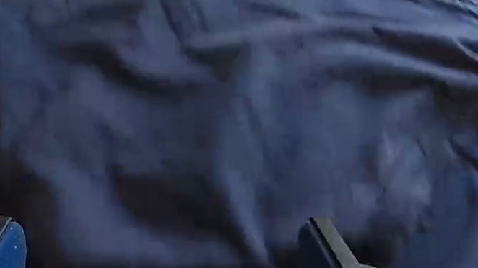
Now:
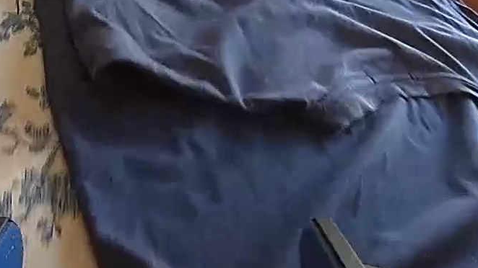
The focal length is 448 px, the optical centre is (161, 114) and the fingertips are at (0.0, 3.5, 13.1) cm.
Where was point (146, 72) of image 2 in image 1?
out of view
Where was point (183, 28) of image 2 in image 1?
[161, 130]
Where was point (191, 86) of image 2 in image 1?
[188, 265]
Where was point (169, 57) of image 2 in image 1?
[148, 202]
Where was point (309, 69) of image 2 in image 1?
[344, 161]
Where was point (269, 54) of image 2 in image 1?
[289, 152]
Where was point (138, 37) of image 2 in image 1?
[101, 179]
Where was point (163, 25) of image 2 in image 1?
[132, 138]
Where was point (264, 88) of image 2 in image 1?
[292, 217]
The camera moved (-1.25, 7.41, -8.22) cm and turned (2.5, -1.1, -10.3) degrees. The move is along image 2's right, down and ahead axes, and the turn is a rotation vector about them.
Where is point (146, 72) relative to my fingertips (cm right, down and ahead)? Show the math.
Match in image 1: out of view, so can't triangulate
Depth ≈ 22.2 cm
Right of the camera = (x − centre x) × depth / focal length = (146 − 161) × 22.2 / 448 = -0.7 cm
Down from the camera = (y − centre y) × depth / focal length = (72 − 114) × 22.2 / 448 = -2.1 cm
Offset = (right, down, depth) − fingertips = (-0.7, -2.1, 22.2) − (0.0, 3.5, 13.1) = (-0.7, -5.6, 9.1) cm
If I closed now, would that point be between the fingertips? no
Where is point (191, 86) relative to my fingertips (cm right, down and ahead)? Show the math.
Match in image 1: (188, 265)
Lens distortion: small
With the camera's turn undone = (188, 265) rotated by (-2.5, 1.1, 10.3) degrees = (167, 290)
Parallax in y = 290 − 86 = 204 px
Pixels from centre = 290 − 114 = 176 px
Depth = (focal length × move down − pixels from centre × move ahead) / parallax = (448 × 7.41 − 176 × (-8.22)) / 204 = (3319.68 − (-1446.72)) / 204 = 4766.4 / 204 = 23.4 cm
Right of the camera = (x − centre x) × depth / focal length = (191 − 161) × 23.4 / 448 = 1.6 cm
Down from the camera = (y − centre y) × depth / focal length = (86 − 114) × 23.4 / 448 = -1.5 cm
Offset = (right, down, depth) − fingertips = (1.6, -1.5, 23.4) − (0.0, 3.5, 13.1) = (1.6, -5.0, 10.3) cm
If I closed now, would that point be between the fingertips? no
